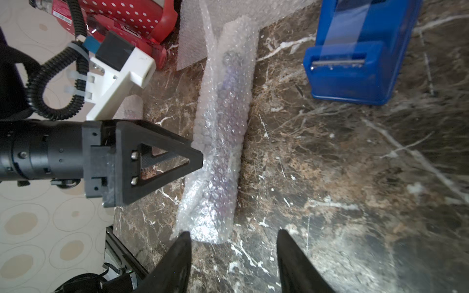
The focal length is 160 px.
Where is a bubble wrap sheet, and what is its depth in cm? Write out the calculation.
Pixel: (206, 212)
Edge pixels: (201, 241), (233, 21)
Size in pixels = sqrt((233 - 201)^2 + (241 - 21)^2) = 222 px
Actual size: about 26.0 cm
Depth = focal length * actual size / size in pixels = 160 * 26.0 / 222 = 18.7 cm
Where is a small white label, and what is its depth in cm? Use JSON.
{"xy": [56, 13], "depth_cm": 27.4}
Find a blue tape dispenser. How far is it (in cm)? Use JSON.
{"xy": [352, 62], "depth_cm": 10.4}
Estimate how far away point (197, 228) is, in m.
0.200
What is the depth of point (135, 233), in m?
0.454
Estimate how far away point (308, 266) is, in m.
0.068
